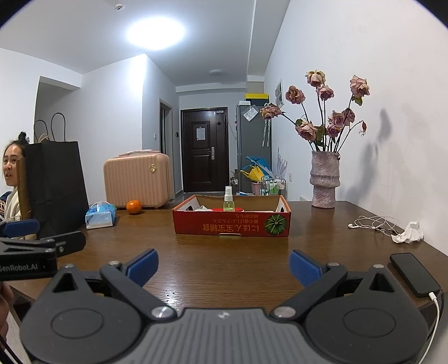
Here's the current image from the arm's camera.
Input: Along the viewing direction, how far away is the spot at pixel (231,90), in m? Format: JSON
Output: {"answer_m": 4.655}
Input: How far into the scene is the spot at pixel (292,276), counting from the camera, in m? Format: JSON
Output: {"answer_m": 0.368}
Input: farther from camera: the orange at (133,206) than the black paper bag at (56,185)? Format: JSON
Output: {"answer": true}
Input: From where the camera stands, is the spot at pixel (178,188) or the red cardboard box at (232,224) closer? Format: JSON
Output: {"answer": "red cardboard box at (232,224)"}
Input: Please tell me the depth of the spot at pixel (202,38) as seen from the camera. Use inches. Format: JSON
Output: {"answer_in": 94.1}
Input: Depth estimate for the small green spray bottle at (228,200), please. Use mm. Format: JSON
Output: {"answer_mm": 591}
